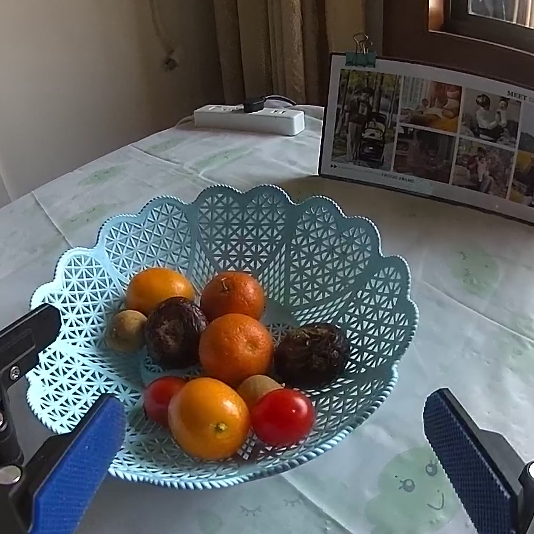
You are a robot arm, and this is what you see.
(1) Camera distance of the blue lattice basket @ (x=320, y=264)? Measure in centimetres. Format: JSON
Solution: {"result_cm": 25.4}
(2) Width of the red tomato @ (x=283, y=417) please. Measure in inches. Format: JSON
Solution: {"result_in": 1.0}
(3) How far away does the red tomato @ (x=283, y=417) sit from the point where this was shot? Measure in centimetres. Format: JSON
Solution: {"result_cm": 14.7}
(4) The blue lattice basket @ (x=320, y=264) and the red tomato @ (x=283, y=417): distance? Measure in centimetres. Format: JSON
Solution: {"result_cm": 13.1}
